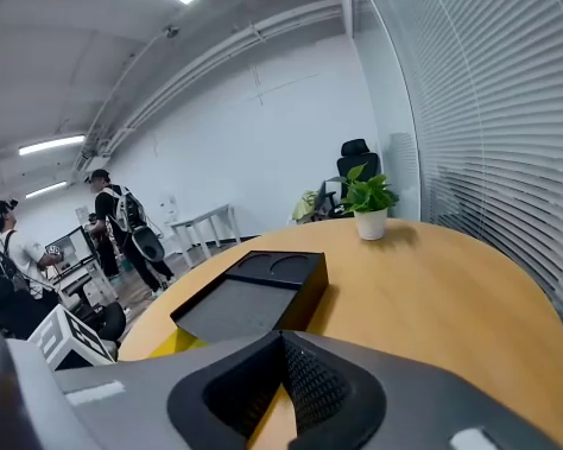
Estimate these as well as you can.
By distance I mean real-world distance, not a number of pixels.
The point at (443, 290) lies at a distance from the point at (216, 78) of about 11.4 feet.
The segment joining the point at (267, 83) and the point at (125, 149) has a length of 12.8 feet.
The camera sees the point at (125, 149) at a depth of 11.4 feet.
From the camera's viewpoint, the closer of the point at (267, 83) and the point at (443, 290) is the point at (443, 290).
